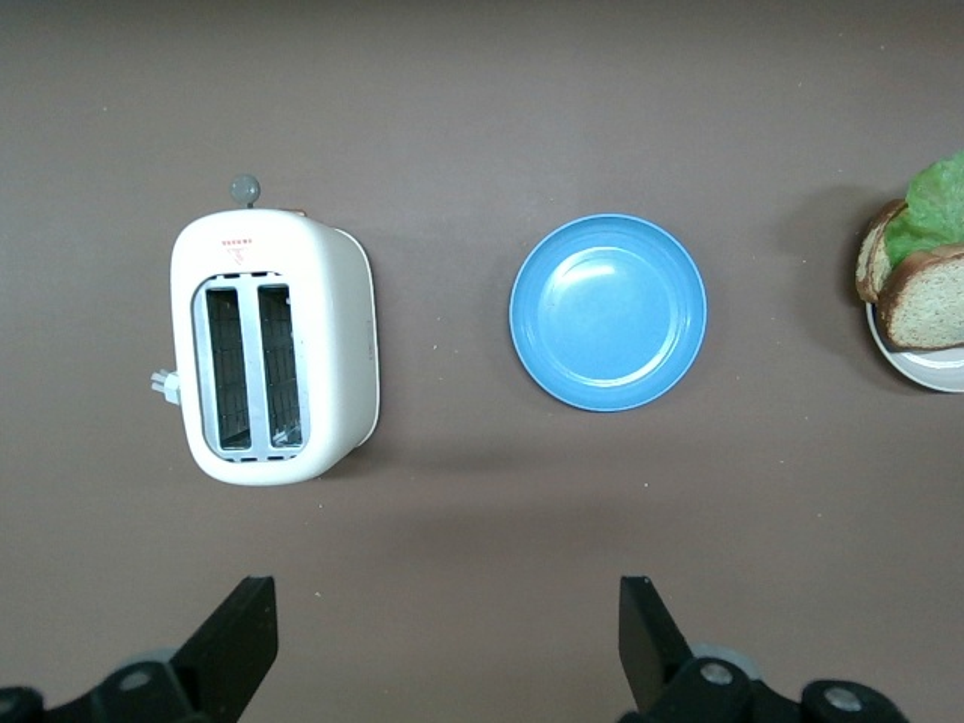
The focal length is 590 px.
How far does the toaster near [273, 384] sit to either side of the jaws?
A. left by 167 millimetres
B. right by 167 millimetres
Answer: A.
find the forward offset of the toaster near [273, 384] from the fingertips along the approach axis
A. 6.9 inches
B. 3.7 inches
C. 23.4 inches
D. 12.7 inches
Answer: D.
